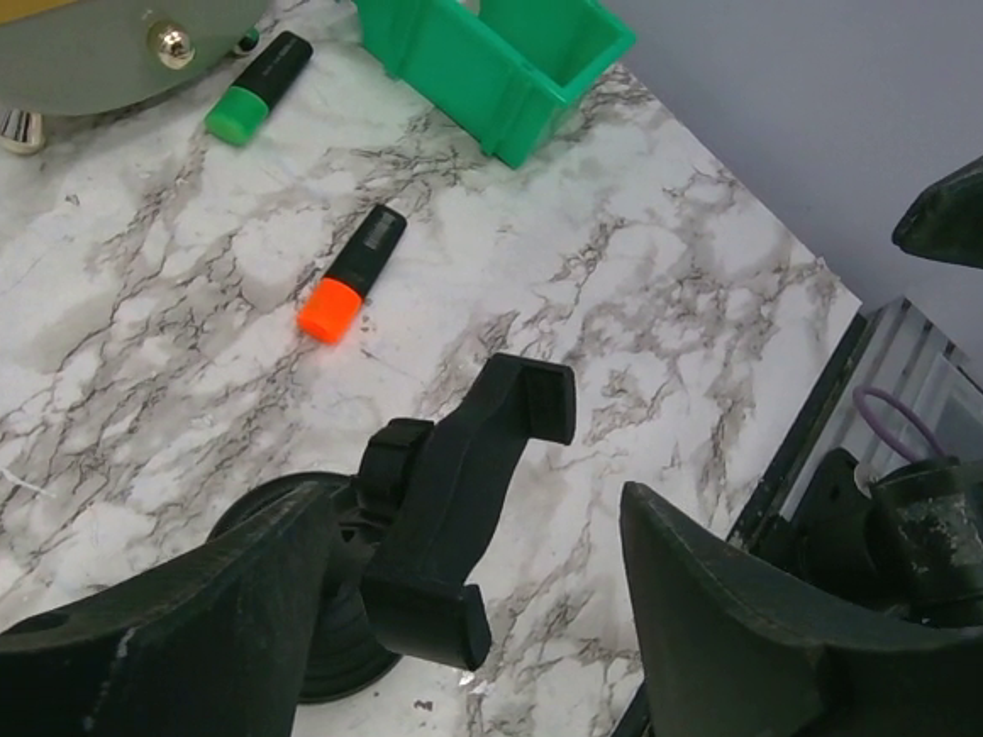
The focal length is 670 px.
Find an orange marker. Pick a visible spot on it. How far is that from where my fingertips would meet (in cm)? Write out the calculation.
Where the fingertips would meet: at (475, 499), depth ≈ 14.9 cm
Orange marker: at (339, 295), depth ≈ 38.2 cm
Forward = object depth − fingertip depth = 38.2 − 14.9 = 23.3 cm
Right of the fingertips ≈ -8.9 cm
Down from the fingertips ≈ -8.8 cm
Straight-line distance = √(forward² + right² + down²) = √(23.3² + (-8.9)² + (-8.8)²) = 26.4 cm
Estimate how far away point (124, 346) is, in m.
0.34
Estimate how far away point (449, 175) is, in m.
0.47
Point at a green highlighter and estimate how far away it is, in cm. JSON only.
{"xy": [256, 92], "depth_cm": 41.4}
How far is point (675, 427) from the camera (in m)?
0.47
